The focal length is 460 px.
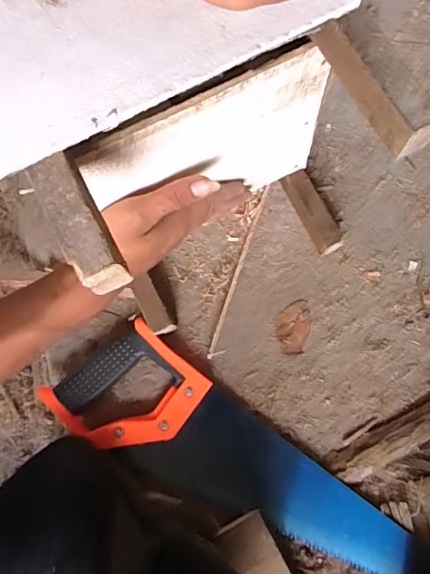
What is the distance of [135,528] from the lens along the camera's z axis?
15.94 inches

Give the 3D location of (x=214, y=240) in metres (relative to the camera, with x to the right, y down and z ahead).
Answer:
(0.000, -0.051, 0.502)

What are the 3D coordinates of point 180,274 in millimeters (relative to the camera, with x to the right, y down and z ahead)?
(-36, -14, 498)

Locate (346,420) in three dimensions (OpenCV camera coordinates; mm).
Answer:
(129, 131, 453)

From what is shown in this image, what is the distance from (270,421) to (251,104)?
293 mm

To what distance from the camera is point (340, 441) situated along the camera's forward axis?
44.9cm

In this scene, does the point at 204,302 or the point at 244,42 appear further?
the point at 204,302

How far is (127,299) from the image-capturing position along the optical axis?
1.632ft

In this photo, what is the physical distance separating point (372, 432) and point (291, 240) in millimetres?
210

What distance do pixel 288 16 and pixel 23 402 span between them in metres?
0.453

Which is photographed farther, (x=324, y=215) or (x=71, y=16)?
(x=324, y=215)

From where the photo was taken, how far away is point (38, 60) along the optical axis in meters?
0.251

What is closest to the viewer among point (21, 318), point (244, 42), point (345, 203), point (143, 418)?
point (244, 42)

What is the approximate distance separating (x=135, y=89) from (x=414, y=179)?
365mm

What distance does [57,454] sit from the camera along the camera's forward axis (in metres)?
0.440

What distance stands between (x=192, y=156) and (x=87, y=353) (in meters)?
0.252

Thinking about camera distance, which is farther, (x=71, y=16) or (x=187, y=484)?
(x=187, y=484)

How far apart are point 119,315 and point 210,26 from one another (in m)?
0.312

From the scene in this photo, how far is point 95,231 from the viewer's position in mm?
236

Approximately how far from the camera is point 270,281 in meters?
0.491

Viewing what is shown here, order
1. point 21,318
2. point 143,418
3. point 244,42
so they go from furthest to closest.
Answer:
point 143,418
point 21,318
point 244,42

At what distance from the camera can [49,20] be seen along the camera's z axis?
0.847ft

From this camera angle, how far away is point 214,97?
294 millimetres
